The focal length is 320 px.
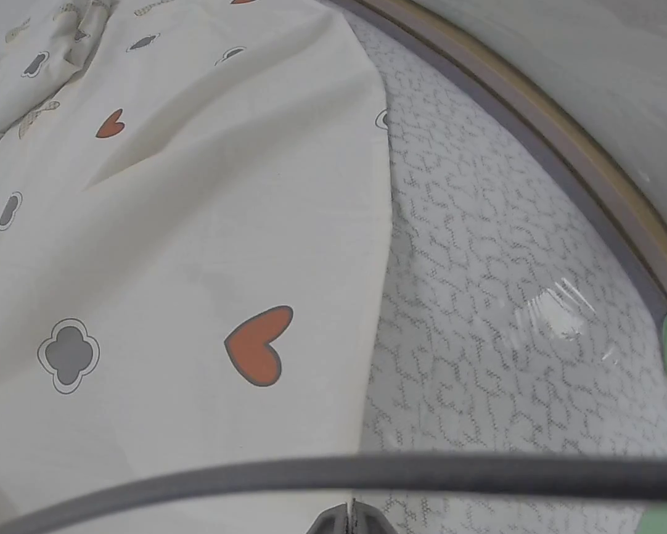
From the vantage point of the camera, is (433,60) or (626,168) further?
(433,60)

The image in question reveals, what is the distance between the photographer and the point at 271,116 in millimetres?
258

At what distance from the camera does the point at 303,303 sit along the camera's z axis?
187mm

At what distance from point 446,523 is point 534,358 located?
10.9 cm

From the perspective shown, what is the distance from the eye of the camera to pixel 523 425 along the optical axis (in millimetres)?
145

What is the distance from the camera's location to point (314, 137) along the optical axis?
0.823 ft

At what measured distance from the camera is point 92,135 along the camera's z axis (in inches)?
11.66

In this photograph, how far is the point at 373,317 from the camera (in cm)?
18.0

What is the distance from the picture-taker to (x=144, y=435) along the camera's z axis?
6.25 inches

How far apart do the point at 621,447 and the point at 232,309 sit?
0.838 feet

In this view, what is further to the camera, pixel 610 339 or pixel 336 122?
pixel 336 122

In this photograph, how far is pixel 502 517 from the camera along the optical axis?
12.3cm

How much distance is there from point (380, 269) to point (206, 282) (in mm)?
106

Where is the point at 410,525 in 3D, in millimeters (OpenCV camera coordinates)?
(39, 131, 127)

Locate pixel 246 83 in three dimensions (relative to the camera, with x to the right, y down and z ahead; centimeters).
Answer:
(-8.3, -17.7, 29.3)

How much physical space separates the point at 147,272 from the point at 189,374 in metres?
0.07

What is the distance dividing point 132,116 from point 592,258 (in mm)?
428

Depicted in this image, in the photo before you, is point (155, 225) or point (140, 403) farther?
point (155, 225)

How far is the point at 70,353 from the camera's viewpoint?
0.19m

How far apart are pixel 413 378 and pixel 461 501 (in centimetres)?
7.3

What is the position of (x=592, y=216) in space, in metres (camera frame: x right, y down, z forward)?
(0.195, -0.049, 0.205)
